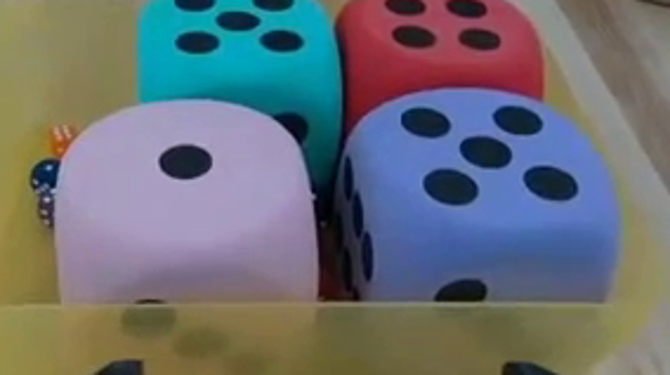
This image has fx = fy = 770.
Q1. Grasp planning: width of the pink die at 185,194?
A1. 7.7 cm

Q2. Estimate the distance between the camera and the pink die at 185,194.
A2. 23.3 cm

Q3. Measure the pink die at 185,194 to the cyan die at 237,34, straight line.
A3. 9.6 cm

